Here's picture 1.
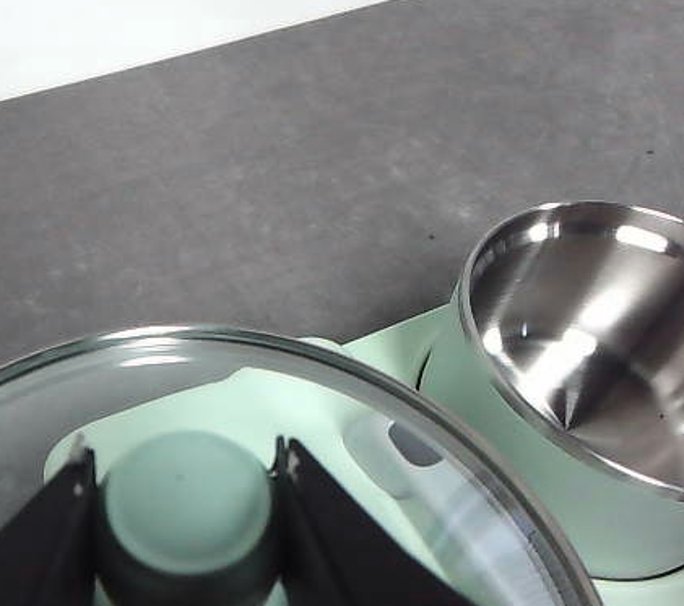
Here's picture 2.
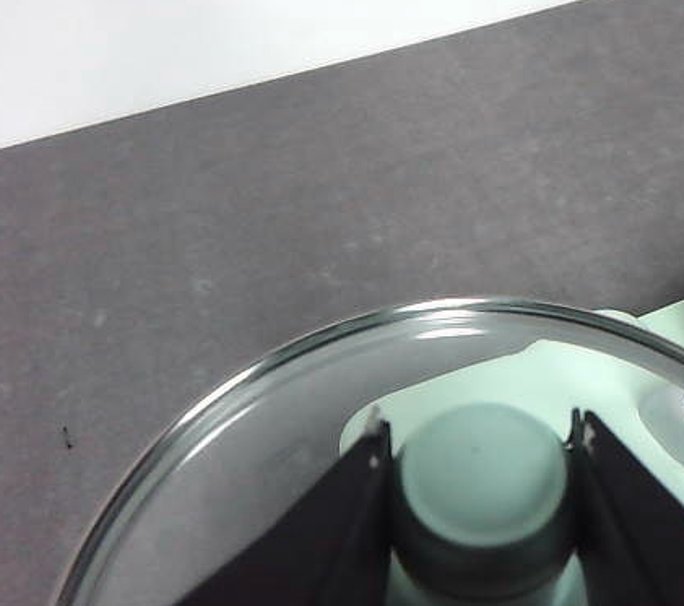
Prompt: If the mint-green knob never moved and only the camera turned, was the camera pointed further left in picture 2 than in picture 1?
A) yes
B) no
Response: A

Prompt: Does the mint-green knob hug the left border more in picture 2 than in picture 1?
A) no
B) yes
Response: A

